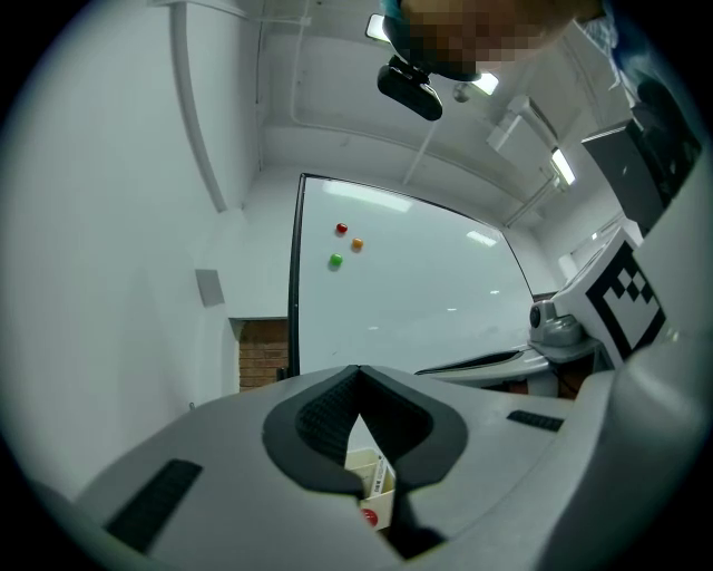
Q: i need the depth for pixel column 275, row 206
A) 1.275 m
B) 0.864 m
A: A)
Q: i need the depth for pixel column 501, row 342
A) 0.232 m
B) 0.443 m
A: B)
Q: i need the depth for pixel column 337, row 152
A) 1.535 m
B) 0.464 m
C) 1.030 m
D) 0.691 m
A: A)
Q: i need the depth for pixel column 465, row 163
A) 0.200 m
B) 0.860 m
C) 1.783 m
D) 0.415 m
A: C)
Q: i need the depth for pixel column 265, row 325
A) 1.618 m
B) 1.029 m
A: B)
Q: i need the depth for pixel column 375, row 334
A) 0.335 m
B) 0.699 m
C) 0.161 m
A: A)
